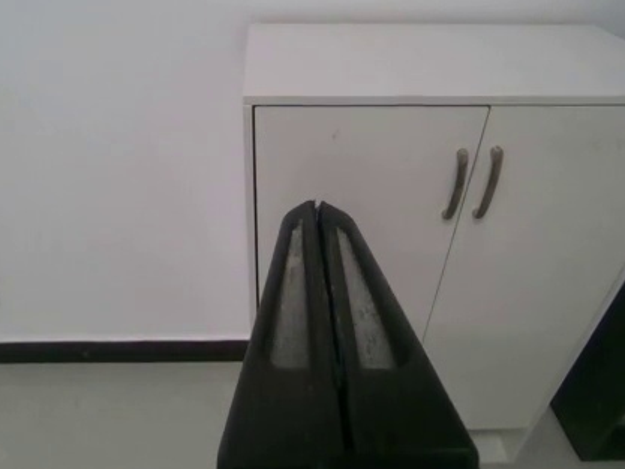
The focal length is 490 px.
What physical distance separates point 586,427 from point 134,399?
91.2cm

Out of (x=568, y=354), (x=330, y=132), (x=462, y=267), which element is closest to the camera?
(x=330, y=132)

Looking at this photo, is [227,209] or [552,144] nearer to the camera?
[552,144]

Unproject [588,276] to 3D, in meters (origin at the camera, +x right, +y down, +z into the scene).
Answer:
(0.360, 0.056, 0.669)

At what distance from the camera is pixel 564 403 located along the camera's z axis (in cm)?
103.8

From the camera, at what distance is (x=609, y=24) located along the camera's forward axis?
0.74 metres

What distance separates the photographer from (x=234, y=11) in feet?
2.22

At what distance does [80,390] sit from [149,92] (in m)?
0.68

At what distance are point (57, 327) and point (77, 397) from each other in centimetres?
15.8

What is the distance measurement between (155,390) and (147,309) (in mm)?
187

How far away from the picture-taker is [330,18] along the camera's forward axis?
2.272 ft

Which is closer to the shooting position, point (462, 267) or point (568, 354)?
point (462, 267)

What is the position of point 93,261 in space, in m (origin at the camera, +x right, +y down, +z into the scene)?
(-0.423, 0.052, 0.916)

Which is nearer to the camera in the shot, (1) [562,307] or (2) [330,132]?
(2) [330,132]

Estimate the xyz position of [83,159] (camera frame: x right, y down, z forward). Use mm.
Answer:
(-379, -124, 784)

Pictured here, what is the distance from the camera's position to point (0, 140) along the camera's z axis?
0.75 m

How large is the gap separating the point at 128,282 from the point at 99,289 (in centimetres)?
6.3

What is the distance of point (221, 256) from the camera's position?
0.94m

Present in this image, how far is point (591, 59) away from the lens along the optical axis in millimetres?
598

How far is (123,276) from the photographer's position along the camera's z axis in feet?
3.10

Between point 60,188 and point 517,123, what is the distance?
27.77 inches

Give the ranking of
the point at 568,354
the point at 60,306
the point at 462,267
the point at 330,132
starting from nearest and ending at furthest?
1. the point at 330,132
2. the point at 462,267
3. the point at 568,354
4. the point at 60,306

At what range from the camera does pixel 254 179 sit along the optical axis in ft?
1.64
